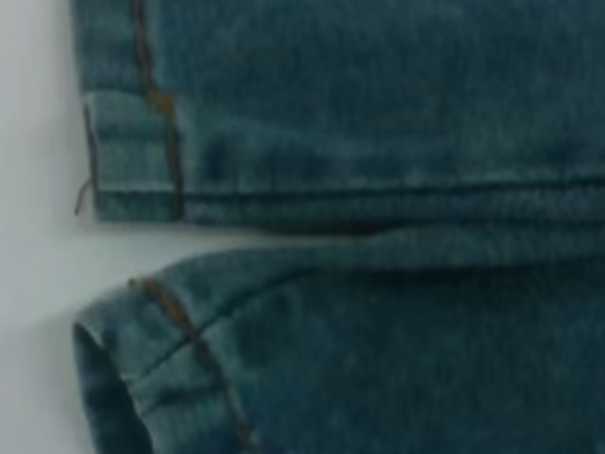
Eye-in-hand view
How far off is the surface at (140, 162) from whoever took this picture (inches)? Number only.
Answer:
10.7
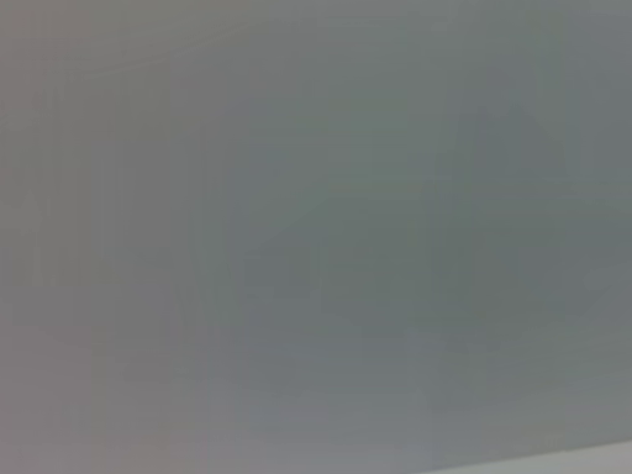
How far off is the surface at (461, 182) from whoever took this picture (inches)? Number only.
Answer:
15.6
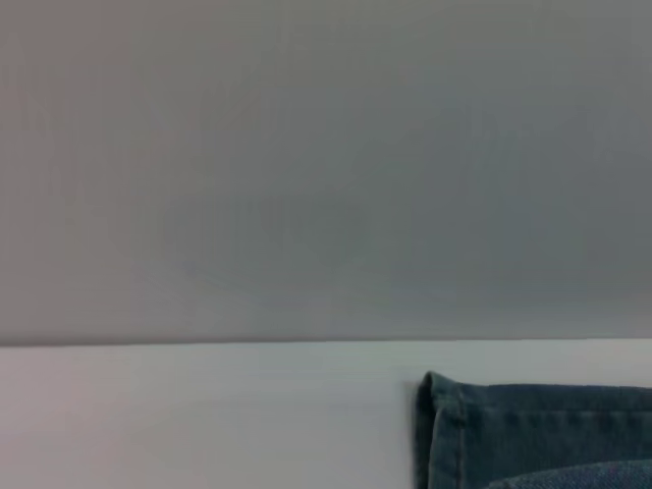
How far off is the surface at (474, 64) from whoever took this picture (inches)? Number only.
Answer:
10.3
